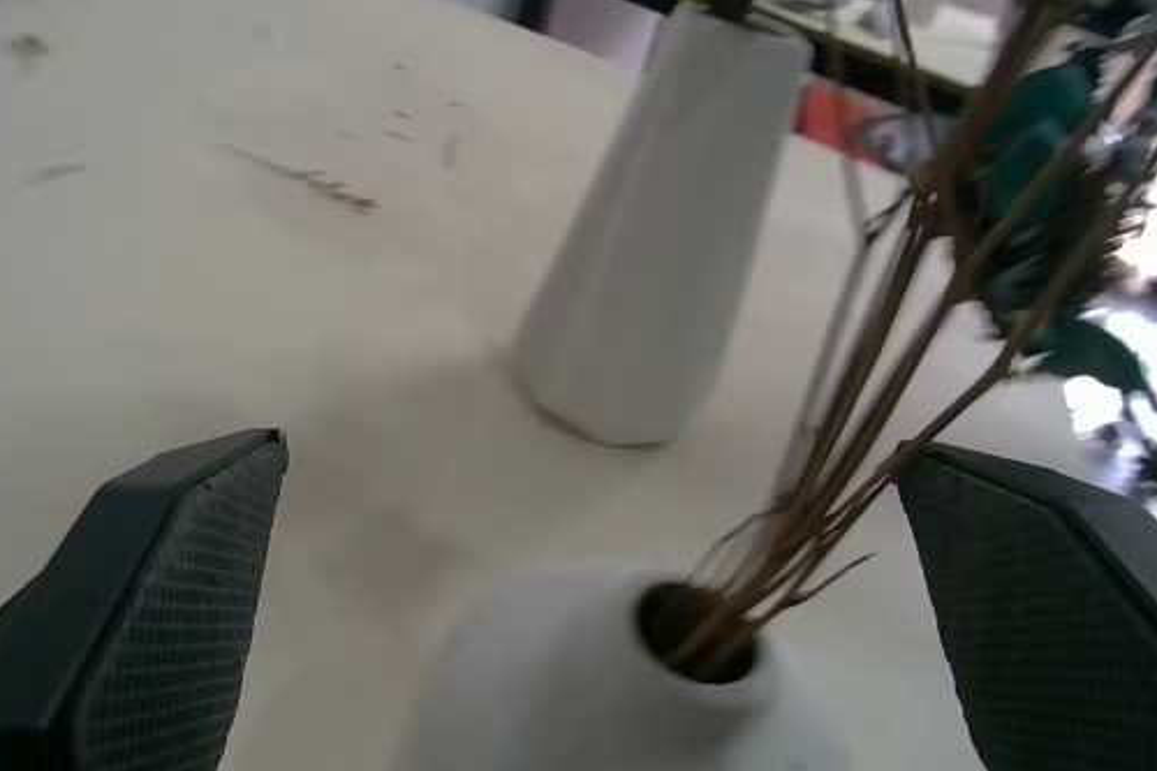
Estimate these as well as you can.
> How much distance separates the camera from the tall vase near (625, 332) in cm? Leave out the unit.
29.9
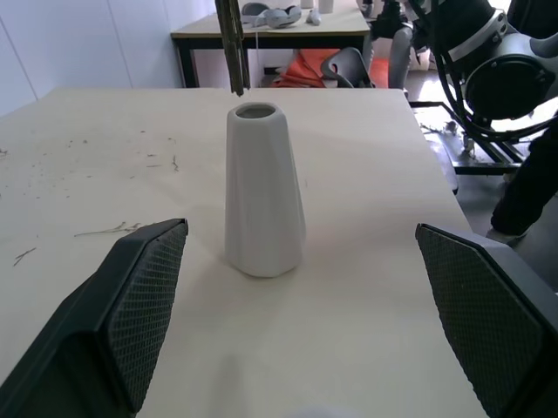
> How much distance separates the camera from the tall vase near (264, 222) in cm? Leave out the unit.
26.9
